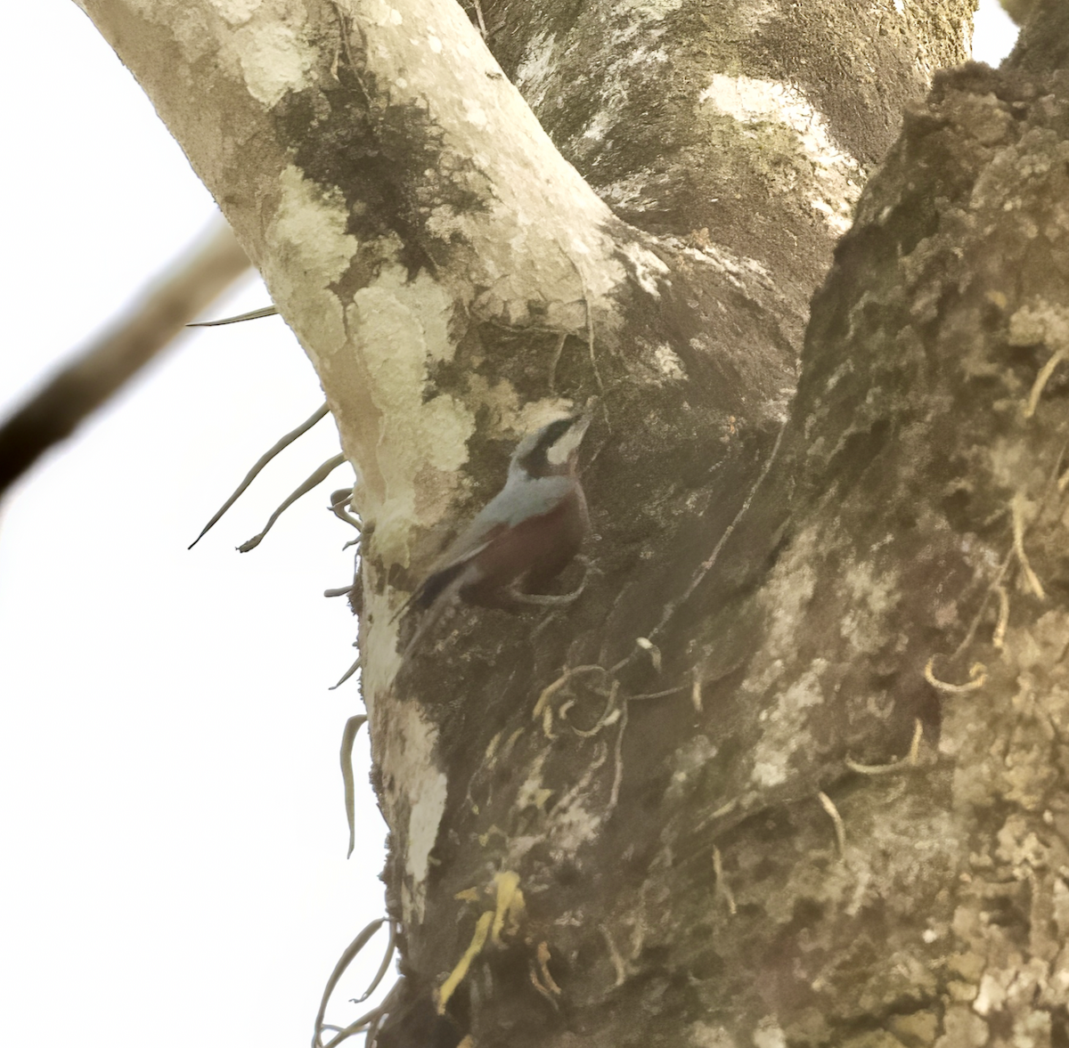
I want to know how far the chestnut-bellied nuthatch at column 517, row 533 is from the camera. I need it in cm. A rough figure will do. The depth at the chestnut-bellied nuthatch at column 517, row 533 is 61cm.
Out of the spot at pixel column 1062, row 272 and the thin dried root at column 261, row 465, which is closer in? Looking at the spot at pixel column 1062, row 272 and the thin dried root at column 261, row 465, what sits nearer the lens is the spot at pixel column 1062, row 272.
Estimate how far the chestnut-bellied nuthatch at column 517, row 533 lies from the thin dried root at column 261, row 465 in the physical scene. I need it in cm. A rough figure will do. As the crow flies, the thin dried root at column 261, row 465 to the chestnut-bellied nuthatch at column 517, row 533 is 23cm.
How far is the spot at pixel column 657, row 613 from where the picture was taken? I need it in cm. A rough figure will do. The distance from the camera to the spot at pixel column 657, row 613 is 59cm.
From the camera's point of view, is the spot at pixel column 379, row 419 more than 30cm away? Yes.
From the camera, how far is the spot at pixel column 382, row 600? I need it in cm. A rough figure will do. From the lens, the spot at pixel column 382, row 600 is about 66cm away.
